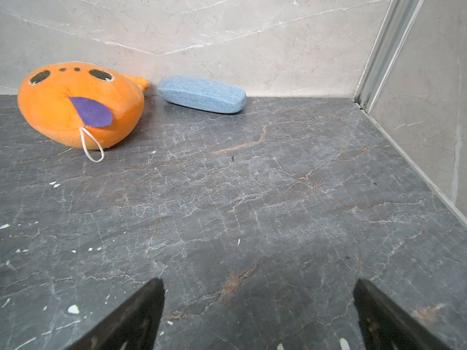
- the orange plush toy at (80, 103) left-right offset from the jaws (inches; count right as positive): -7
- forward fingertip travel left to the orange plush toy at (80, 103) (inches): 6
